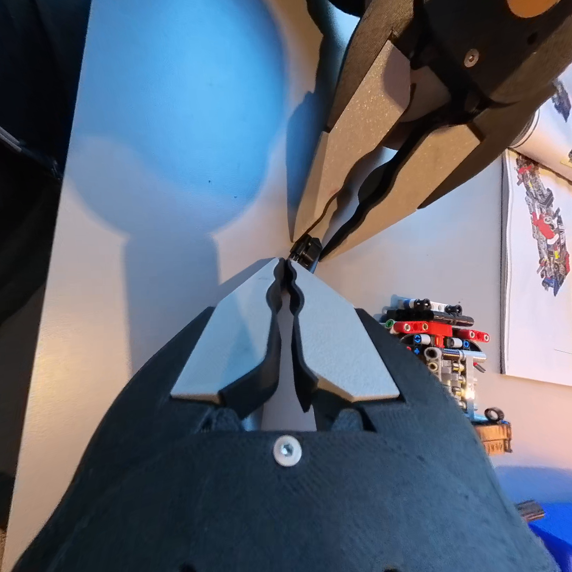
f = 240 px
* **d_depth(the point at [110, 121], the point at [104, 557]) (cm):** 9.6
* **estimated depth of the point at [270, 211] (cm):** 16.2
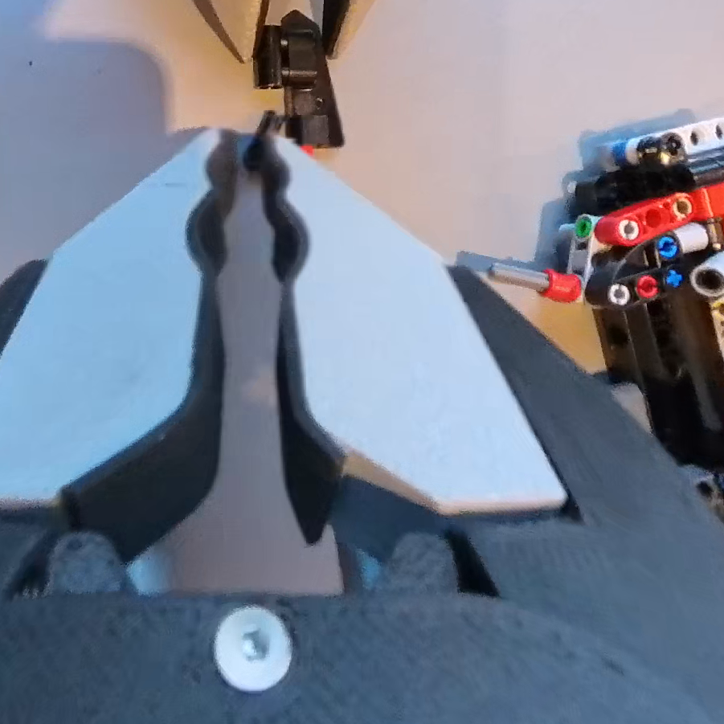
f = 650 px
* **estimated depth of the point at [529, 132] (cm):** 18.8
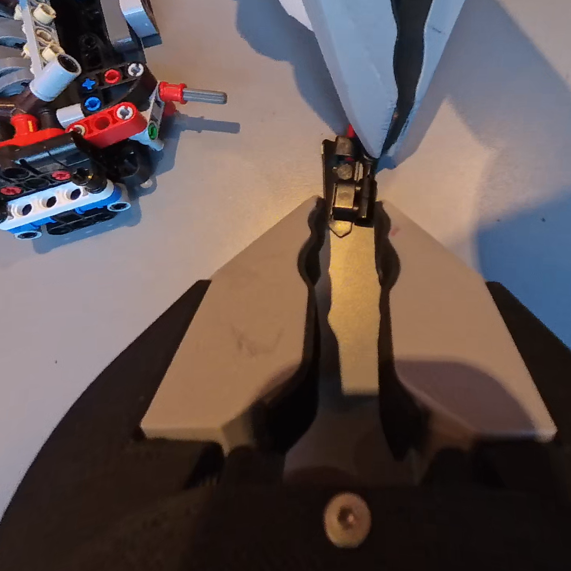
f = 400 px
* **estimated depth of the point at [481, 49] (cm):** 15.1
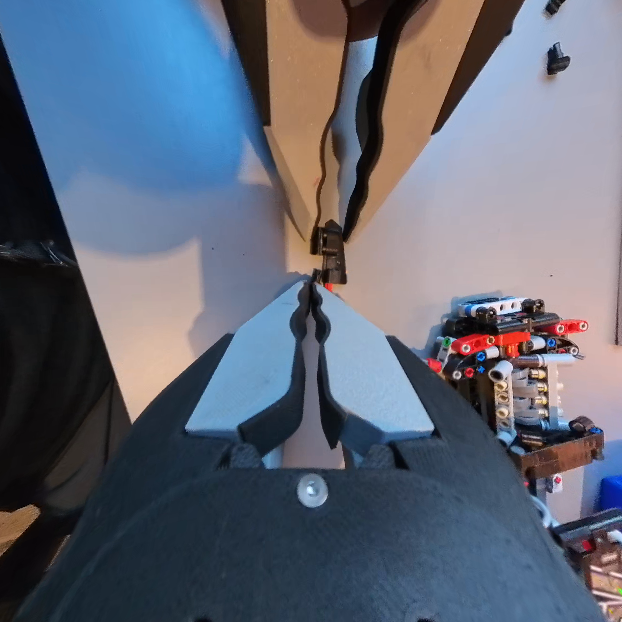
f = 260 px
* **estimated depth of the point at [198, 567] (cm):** 4.1
